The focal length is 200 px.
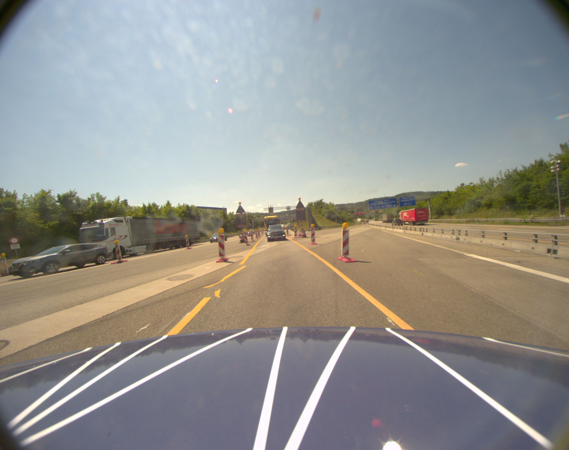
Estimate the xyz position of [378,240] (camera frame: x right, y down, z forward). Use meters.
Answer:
(8.84, 1.22, 19.10)

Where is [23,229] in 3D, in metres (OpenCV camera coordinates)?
(-41.15, 0.38, 31.33)

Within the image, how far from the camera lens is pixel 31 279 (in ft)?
35.3

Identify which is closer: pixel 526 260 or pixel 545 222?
pixel 526 260

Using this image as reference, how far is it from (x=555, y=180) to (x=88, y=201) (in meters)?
78.8

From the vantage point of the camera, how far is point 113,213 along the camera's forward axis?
42618 mm

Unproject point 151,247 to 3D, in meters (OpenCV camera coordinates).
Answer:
(-15.09, 2.24, 22.41)

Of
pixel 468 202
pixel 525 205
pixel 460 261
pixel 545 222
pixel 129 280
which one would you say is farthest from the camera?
pixel 468 202

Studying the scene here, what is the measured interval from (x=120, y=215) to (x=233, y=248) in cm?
4269

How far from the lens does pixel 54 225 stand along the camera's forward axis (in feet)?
113

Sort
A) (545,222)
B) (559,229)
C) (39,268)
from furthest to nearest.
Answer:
1. (545,222)
2. (559,229)
3. (39,268)

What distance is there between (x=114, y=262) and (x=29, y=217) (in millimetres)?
32375

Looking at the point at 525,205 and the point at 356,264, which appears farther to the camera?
the point at 525,205

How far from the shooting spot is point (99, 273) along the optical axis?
34.2 feet

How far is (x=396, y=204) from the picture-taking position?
69.6m

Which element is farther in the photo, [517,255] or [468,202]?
[468,202]

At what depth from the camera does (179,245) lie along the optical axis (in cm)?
2747

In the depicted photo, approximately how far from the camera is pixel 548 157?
3098 centimetres

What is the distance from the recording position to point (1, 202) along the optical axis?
1219 inches

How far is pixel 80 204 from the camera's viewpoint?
1556 inches

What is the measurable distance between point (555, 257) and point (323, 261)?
8270mm

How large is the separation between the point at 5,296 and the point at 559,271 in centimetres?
1814

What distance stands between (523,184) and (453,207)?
24154 millimetres
